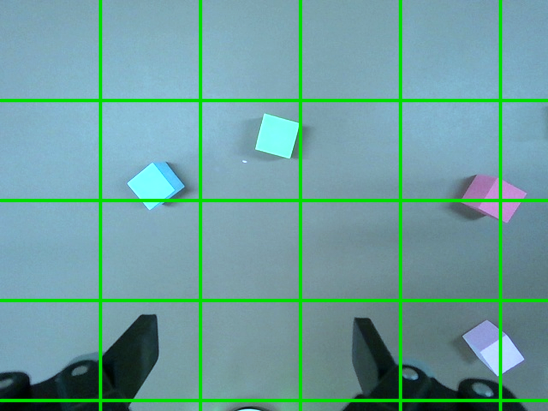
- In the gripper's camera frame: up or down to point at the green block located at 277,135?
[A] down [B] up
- [B]
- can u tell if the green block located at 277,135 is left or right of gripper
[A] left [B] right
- [B]
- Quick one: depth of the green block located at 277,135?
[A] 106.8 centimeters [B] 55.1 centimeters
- [B]
